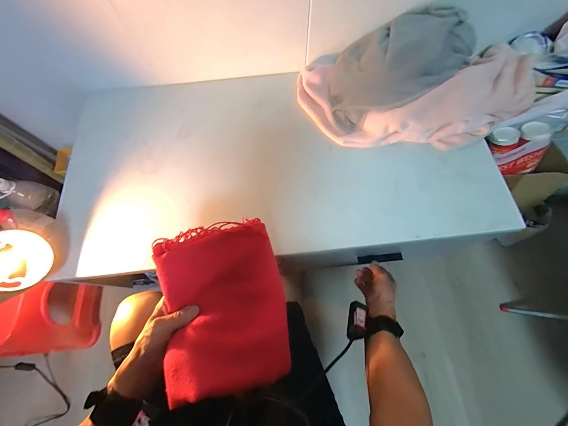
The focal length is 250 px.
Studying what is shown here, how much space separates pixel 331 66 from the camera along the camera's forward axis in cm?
61.7

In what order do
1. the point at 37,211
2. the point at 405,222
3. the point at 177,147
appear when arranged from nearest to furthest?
1. the point at 405,222
2. the point at 177,147
3. the point at 37,211

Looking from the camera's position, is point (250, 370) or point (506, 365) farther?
point (506, 365)

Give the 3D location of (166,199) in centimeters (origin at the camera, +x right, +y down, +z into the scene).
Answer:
(-27.0, -3.2, 56.6)

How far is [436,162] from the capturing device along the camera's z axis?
0.562 metres

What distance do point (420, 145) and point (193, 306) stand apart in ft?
1.945

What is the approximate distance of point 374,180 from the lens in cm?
56.5

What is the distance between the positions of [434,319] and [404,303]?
11.0cm

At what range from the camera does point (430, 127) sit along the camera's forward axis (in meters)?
0.555

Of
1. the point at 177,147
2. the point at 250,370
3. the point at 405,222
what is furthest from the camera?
the point at 177,147

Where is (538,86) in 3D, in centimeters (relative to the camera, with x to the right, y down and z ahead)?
(58.2, -29.0, 56.2)

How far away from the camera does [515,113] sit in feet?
1.852

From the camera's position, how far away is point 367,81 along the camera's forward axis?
1.886ft

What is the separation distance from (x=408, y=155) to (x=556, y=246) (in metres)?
0.950

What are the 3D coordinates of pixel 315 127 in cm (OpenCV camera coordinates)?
(7.8, -21.3, 61.3)

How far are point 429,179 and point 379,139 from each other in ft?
0.464

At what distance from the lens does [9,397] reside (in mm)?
813

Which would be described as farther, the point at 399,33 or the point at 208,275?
the point at 399,33

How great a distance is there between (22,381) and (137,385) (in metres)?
0.919

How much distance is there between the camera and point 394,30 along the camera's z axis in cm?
54.0

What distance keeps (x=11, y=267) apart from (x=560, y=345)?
152.7cm

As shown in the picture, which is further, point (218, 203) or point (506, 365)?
point (506, 365)

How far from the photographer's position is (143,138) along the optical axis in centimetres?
61.0
